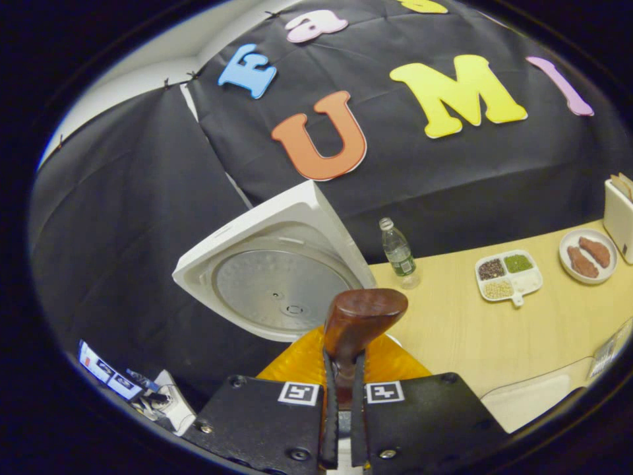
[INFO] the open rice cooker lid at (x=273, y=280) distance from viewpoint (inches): 8.5
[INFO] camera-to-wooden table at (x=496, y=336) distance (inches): 9.7
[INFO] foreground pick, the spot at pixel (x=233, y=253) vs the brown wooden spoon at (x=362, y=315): brown wooden spoon at (x=362, y=315)
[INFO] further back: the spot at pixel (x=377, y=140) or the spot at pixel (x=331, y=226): spot at pixel (x=377, y=140)
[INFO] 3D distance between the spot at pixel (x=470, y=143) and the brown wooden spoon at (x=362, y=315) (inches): 24.8
